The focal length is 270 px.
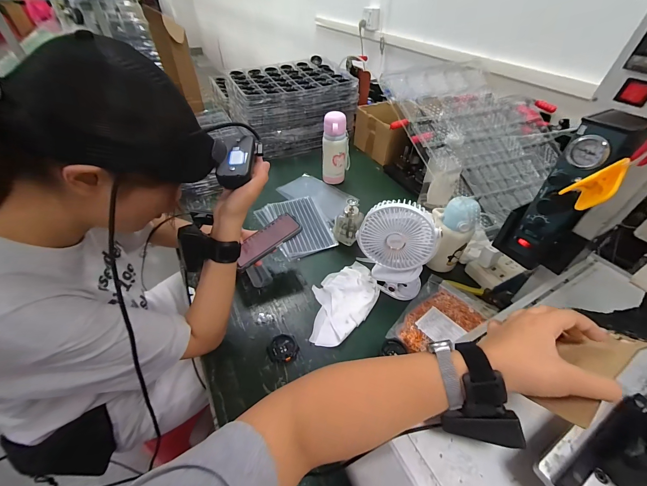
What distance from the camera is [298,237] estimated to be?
27.89 inches

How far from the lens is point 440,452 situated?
0.938ft

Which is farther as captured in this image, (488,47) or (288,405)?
(488,47)

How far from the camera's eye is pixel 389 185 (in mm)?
940

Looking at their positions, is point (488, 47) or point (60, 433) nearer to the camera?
point (60, 433)

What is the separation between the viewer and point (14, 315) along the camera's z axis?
0.286 metres

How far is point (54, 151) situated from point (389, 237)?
1.598ft

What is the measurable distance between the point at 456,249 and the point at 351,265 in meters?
0.234

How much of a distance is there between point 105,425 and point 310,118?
1.027 metres

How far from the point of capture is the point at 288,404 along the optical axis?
27.6 centimetres

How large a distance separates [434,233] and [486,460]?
1.113 feet

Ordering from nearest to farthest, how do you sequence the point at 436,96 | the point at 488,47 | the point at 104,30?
1. the point at 436,96
2. the point at 488,47
3. the point at 104,30

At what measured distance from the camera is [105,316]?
0.346m

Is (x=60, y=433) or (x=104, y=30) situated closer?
(x=60, y=433)

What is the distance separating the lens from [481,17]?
3.216ft

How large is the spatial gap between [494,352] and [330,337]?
309 mm

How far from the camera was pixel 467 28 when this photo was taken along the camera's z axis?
40.47 inches

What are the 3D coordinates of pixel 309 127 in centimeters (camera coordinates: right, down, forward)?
(-5.3, -44.2, 104.6)

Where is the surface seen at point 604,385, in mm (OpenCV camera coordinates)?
(241, 122, 235)

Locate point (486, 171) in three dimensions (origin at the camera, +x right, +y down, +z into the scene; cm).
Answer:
(37.2, -16.3, 62.4)

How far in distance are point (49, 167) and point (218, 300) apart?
249 millimetres

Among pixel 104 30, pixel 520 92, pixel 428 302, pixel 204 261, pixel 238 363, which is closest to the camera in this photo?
pixel 204 261

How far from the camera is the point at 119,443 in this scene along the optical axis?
551mm
